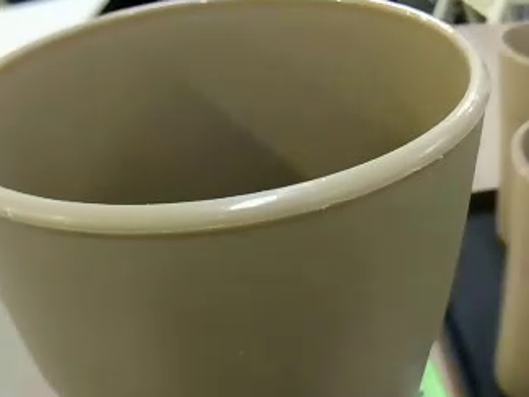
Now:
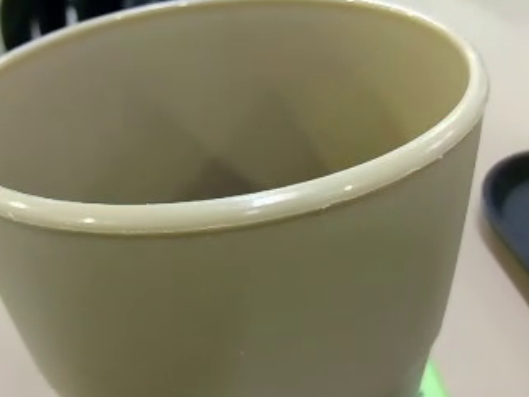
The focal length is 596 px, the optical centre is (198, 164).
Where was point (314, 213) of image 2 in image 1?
on the gripper
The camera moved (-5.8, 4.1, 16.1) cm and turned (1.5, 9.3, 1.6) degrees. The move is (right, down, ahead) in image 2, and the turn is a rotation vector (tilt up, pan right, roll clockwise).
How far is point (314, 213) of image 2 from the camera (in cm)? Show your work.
In image 1: it moves with the camera, so can't triangulate
Depth ≈ 5.6 cm
